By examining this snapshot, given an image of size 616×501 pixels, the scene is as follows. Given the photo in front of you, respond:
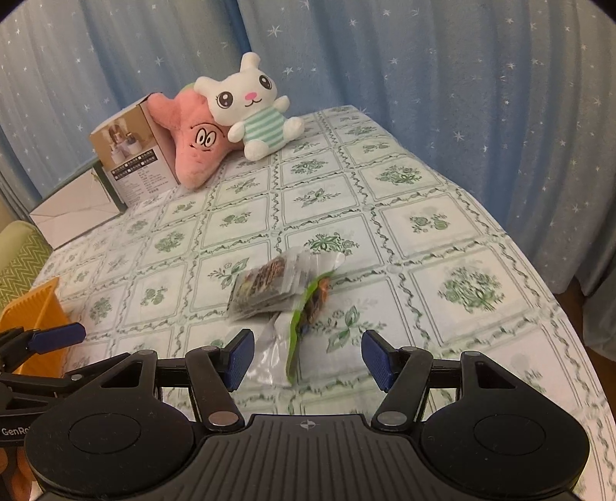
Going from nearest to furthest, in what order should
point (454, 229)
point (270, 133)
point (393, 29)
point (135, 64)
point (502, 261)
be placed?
point (502, 261) → point (454, 229) → point (270, 133) → point (393, 29) → point (135, 64)

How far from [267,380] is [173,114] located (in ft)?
1.541

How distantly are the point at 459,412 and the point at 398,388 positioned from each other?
19mm

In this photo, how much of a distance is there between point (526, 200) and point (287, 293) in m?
0.963

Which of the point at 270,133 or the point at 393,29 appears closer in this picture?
the point at 270,133

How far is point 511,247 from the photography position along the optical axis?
8.44 inches

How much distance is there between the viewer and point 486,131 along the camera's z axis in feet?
1.877

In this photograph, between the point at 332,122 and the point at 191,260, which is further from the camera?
the point at 332,122

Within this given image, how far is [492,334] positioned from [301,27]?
25.00 inches

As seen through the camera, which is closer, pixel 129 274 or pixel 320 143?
pixel 129 274

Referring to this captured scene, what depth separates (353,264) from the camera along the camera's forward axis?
254 millimetres

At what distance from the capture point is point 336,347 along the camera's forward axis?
204 mm

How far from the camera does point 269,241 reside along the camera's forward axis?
0.993ft

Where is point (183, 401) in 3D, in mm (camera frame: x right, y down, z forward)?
(-97, 106, 196)

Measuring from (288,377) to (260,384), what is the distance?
0.075 ft

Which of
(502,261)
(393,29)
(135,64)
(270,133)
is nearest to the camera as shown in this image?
(502,261)

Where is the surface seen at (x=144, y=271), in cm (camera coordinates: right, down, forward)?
(-20.8, 0.5, 33.1)

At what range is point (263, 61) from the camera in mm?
511

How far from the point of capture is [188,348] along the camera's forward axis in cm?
23.3

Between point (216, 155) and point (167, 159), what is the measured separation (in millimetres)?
102

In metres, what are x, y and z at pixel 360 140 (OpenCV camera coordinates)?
(0.084, -0.197, 0.415)

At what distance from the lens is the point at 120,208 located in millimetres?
491

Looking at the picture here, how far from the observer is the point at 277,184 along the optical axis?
0.383m
